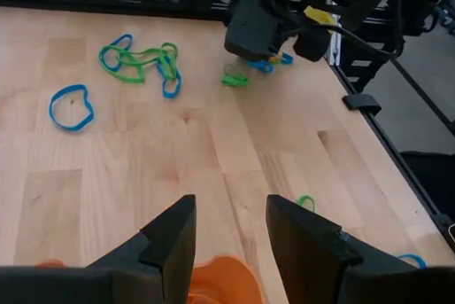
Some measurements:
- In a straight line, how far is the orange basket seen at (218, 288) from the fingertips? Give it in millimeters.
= 133
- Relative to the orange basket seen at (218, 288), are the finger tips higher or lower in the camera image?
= higher
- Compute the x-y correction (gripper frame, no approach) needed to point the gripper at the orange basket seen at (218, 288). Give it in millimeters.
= 2 to the left / 110 down
